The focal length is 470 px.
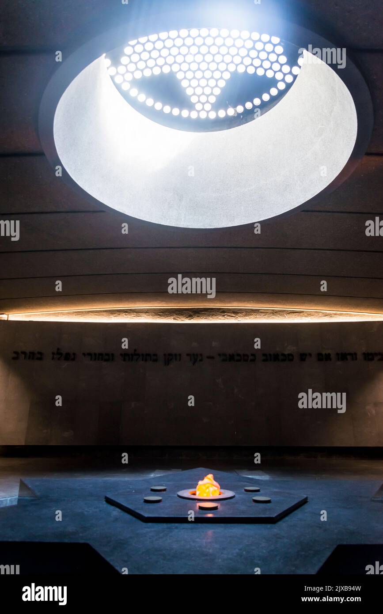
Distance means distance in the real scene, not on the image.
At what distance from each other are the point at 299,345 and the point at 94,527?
32.2ft

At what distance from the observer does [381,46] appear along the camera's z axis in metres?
5.23

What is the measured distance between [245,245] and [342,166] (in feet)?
11.0

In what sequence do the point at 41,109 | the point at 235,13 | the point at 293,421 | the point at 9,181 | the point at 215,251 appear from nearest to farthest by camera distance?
the point at 235,13 < the point at 41,109 < the point at 9,181 < the point at 215,251 < the point at 293,421

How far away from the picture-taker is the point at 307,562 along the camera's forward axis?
331 cm

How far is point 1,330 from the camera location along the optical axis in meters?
13.1

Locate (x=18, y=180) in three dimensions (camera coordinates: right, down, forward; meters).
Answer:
(-2.86, -2.10, 7.83)

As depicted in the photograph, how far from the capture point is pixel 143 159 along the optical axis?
28.6 ft

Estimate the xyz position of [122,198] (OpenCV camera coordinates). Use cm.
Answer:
(-124, -196, 851)

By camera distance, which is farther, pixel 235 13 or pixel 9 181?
pixel 9 181

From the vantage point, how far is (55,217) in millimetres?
9094

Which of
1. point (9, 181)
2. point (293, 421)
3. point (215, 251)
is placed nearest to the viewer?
point (9, 181)

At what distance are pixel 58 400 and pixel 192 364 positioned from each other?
146 inches

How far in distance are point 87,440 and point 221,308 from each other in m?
5.61

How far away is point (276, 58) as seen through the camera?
6418 millimetres

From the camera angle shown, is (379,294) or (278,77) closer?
(278,77)

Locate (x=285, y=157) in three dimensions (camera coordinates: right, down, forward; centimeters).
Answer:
(167, -265, 841)

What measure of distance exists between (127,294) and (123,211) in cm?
505

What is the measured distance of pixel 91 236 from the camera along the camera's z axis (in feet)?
32.5

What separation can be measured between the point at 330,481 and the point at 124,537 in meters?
4.16

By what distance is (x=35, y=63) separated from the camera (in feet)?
17.9

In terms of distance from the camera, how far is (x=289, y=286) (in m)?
12.7

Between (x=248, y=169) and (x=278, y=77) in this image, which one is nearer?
(x=278, y=77)
